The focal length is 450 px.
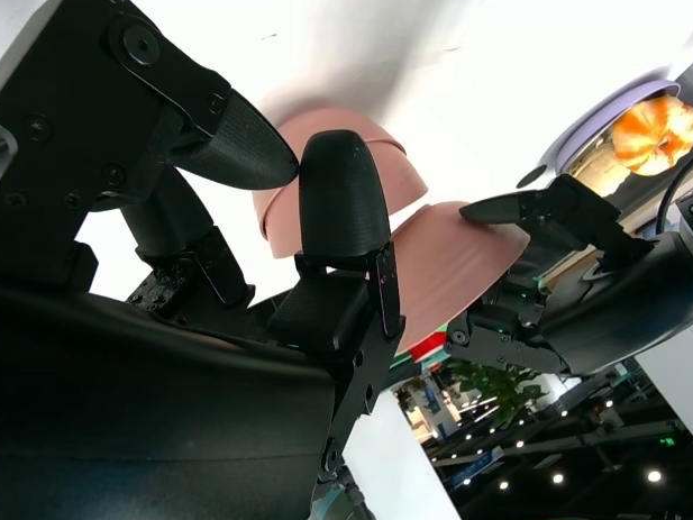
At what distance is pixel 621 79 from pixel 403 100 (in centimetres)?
39.3

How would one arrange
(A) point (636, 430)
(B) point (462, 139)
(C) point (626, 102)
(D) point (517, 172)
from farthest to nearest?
1. (A) point (636, 430)
2. (D) point (517, 172)
3. (C) point (626, 102)
4. (B) point (462, 139)

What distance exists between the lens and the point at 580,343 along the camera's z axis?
9.78 inches

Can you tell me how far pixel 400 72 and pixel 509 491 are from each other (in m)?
5.413

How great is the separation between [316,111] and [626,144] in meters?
0.523

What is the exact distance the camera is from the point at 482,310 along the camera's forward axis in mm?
284

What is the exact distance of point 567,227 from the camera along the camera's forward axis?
25.9cm

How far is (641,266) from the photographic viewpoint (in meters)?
0.232

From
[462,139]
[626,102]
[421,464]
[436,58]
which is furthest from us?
[421,464]

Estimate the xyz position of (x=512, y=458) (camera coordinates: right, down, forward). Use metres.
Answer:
(1.802, 2.158, 4.753)

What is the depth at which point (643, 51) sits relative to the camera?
533 mm

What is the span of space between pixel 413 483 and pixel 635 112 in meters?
1.821

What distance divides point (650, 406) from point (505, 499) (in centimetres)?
177.5

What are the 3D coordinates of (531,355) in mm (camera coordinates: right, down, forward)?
(116, 60, 275)

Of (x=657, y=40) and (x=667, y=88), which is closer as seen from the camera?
(x=657, y=40)

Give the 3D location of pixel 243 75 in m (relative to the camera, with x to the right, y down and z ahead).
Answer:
(-0.060, -0.107, 0.256)

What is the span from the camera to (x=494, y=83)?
1.369 feet

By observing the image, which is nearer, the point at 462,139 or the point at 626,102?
the point at 462,139

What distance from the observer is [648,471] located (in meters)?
4.081

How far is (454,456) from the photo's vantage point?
5005 millimetres

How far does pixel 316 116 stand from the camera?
0.996 ft

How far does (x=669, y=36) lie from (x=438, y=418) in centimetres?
445.0
